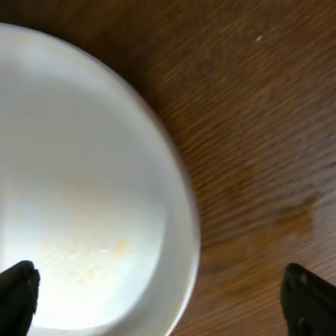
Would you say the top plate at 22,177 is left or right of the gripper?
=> left
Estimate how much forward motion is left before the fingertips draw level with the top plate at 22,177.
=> 80 mm
